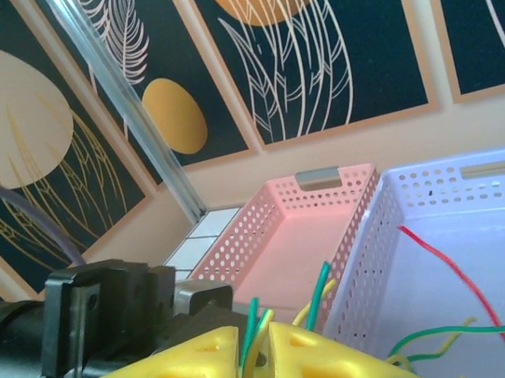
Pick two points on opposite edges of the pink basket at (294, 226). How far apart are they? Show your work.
True span ~ 26.4 cm
Edge pixels: (244, 303), (351, 166)
Span in the image = sqrt((351 - 244)**2 + (303 - 166)**2) = 174 px
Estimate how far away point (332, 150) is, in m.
0.68
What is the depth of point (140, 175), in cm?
85.3
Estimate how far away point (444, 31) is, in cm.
48.5
